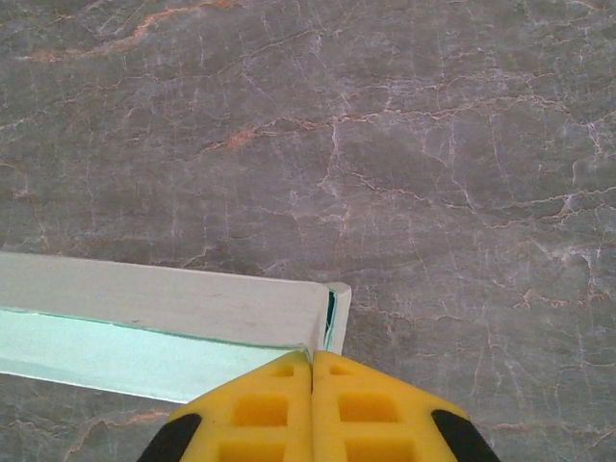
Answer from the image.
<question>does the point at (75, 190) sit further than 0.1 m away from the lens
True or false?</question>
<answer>true</answer>
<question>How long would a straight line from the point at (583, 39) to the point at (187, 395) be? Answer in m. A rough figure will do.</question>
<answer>~0.28 m</answer>
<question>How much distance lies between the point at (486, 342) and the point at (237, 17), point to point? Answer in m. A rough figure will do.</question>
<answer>~0.26 m</answer>
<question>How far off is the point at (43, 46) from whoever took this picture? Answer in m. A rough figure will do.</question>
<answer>~0.27 m</answer>
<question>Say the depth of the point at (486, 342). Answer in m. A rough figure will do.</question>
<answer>~0.20 m</answer>
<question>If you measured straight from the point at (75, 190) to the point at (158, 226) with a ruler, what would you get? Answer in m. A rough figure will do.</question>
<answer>~0.07 m</answer>
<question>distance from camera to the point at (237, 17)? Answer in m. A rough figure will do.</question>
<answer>~0.25 m</answer>
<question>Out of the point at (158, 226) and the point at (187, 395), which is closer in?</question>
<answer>the point at (187, 395)</answer>
